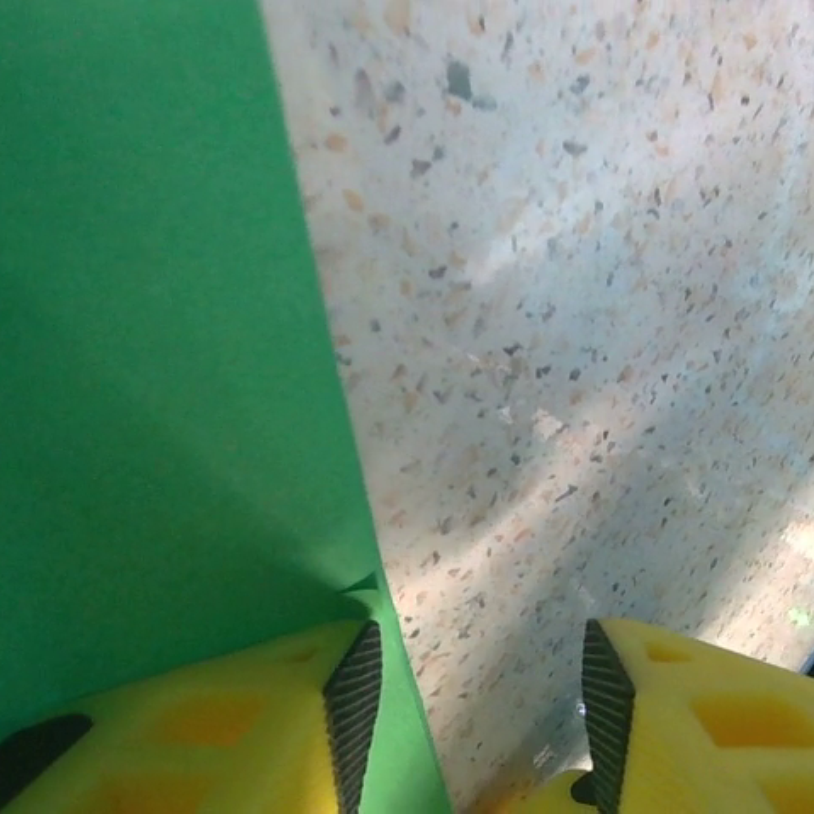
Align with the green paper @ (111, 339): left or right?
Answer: left
